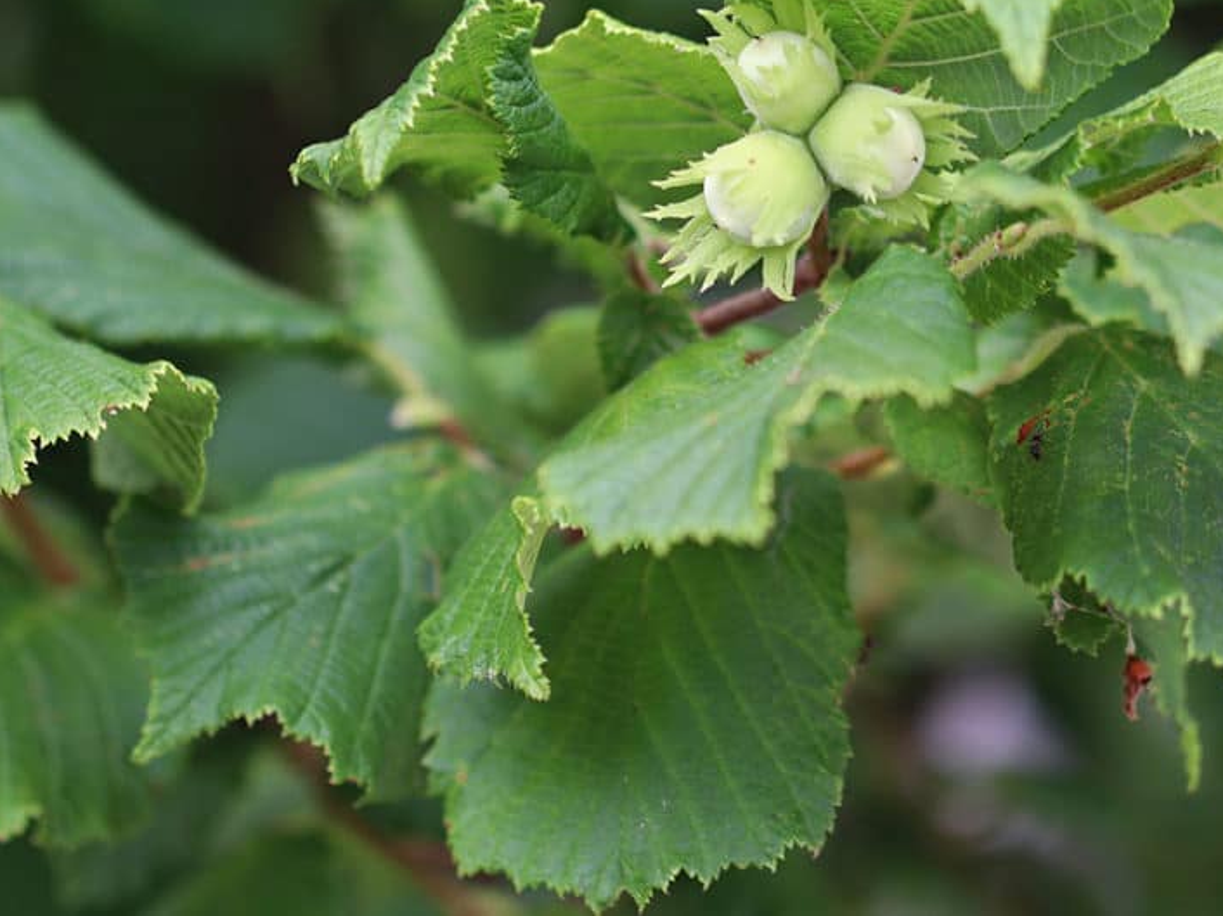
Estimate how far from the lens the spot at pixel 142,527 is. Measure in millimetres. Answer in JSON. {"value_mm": 388}
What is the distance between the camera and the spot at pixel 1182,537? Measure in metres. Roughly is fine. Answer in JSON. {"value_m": 0.33}
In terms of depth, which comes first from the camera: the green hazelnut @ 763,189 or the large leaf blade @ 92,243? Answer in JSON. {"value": "green hazelnut"}
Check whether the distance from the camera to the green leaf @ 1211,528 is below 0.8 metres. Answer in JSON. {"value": true}
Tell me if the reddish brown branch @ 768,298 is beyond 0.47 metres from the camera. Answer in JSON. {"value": false}
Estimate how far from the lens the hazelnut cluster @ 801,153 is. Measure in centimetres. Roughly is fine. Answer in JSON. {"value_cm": 34}
